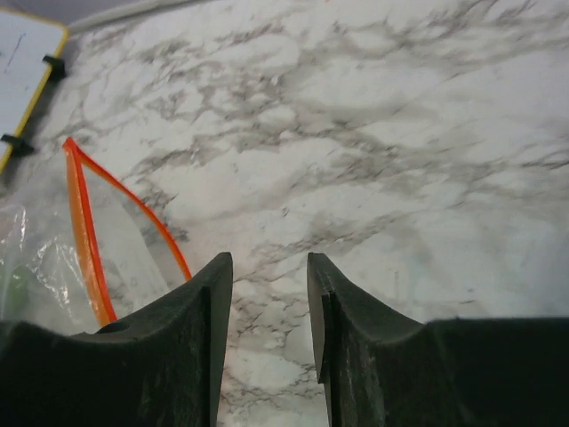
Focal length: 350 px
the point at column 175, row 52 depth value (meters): 0.463
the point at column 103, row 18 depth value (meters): 0.601
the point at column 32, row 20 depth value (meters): 0.573
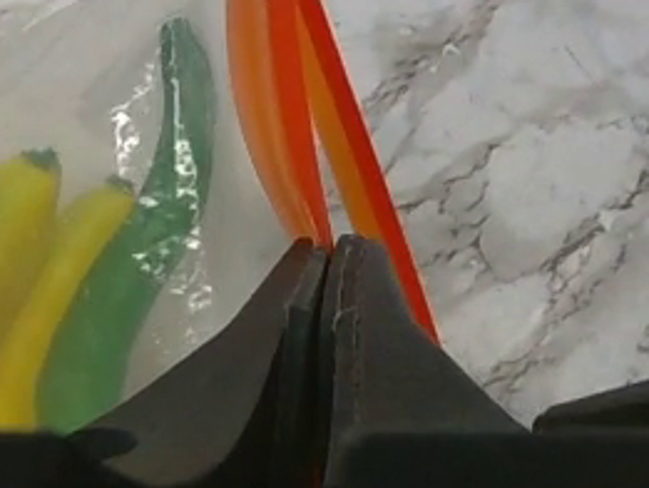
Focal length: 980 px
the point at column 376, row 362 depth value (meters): 0.095
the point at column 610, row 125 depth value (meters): 0.381
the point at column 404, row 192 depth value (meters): 0.368
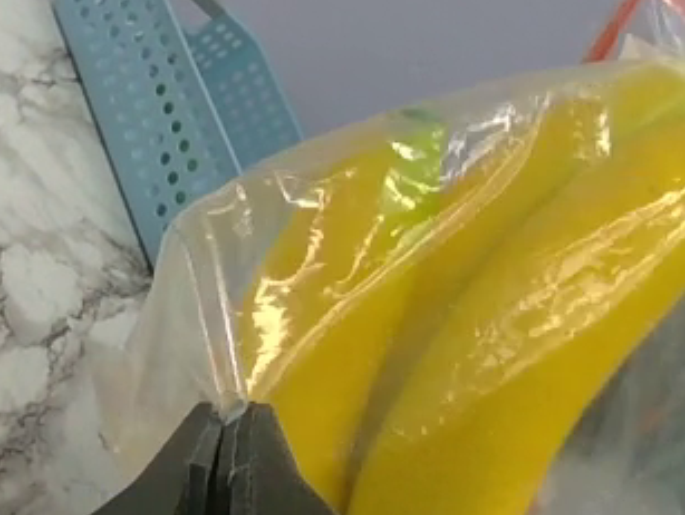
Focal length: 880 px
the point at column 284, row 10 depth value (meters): 0.838
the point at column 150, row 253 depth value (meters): 0.549
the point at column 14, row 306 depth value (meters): 0.396
